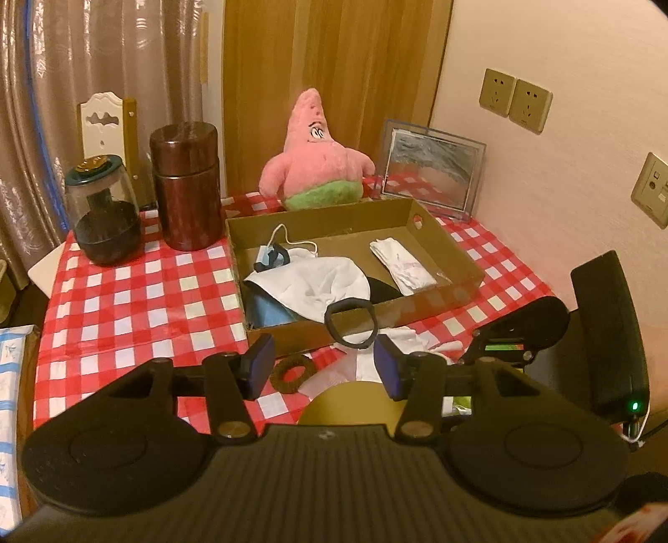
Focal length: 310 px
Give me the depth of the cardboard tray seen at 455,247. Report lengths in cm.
Looking through the camera, the cardboard tray seen at 455,247 is about 46.5cm away.
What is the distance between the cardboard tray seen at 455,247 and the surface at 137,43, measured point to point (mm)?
A straight line from the cardboard tray seen at 455,247 to the surface at 137,43 would be 1375mm long.
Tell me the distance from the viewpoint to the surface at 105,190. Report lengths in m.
The distance from the camera to the surface at 105,190 is 0.380m.
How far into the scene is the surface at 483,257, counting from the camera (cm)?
The distance between the lens and the surface at 483,257 is 54.7cm.
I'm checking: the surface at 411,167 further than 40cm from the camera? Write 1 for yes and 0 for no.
1
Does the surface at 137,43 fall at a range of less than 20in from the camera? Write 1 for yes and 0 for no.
0
